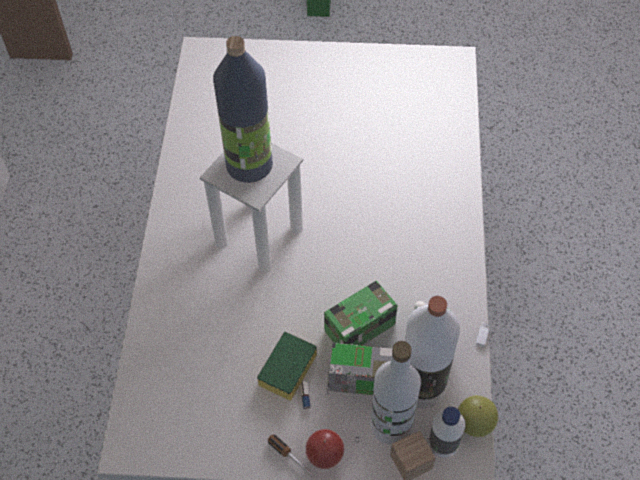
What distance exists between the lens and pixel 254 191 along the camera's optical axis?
1.696 m

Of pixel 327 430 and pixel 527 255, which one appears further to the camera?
pixel 527 255

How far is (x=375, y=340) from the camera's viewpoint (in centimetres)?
177.8

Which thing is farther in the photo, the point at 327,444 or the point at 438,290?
the point at 438,290

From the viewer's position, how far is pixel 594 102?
10.209ft

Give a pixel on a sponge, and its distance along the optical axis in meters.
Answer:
[287, 365], 1.710 meters

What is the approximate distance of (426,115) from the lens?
209.2 cm

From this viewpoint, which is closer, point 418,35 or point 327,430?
point 327,430

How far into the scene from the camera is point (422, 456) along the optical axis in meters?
1.591

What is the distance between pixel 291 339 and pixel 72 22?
2059 millimetres

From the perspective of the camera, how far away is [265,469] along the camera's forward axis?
1.638 metres

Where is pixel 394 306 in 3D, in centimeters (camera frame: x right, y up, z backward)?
(13.9, -12.4, -173.1)

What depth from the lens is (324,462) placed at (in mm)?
1595

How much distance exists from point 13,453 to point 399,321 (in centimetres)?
123.1

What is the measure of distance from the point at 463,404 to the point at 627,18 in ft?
7.164

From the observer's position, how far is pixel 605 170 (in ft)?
9.685

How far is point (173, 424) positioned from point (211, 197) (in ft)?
1.399

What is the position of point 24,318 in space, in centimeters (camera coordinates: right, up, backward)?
(-85.3, -22.7, -267.3)
